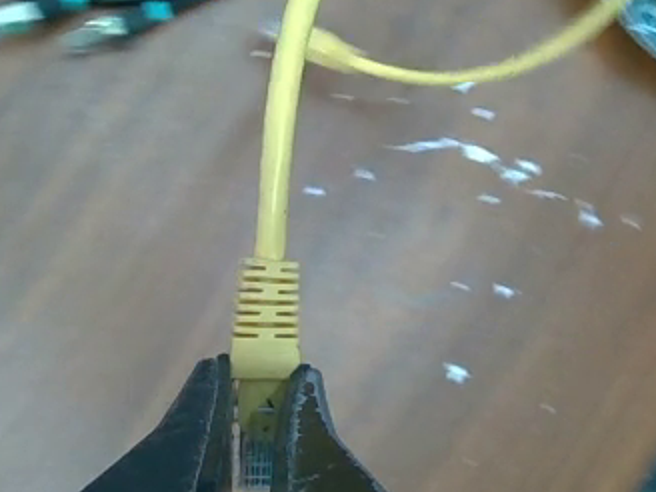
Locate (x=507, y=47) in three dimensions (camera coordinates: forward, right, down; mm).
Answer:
(389, 89, -99)

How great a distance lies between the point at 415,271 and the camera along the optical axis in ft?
1.255

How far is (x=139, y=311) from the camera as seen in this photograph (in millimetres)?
351

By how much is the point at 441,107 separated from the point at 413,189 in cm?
4.2

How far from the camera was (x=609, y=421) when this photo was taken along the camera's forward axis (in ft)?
1.354

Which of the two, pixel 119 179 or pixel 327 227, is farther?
pixel 327 227

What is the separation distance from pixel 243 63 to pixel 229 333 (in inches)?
4.91

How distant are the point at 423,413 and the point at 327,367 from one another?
0.180ft

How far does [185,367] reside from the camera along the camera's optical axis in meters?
0.357

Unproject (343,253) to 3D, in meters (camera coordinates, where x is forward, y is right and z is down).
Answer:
(0.373, 0.007, 0.003)

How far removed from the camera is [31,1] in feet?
1.031

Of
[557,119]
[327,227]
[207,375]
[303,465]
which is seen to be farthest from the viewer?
[557,119]

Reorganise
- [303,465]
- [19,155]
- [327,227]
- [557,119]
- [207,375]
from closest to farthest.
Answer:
[303,465]
[207,375]
[19,155]
[327,227]
[557,119]

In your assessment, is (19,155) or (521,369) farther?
(521,369)

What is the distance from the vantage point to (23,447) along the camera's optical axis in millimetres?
340

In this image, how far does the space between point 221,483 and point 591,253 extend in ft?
1.145

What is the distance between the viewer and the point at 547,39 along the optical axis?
1.294ft

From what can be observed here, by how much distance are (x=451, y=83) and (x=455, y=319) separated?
116mm

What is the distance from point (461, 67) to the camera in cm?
38.4

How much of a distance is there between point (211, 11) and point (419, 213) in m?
0.136

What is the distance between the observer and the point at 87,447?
0.347 meters

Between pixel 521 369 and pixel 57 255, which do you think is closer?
pixel 57 255

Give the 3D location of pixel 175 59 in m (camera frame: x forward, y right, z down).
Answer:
(0.350, -0.069, -0.084)
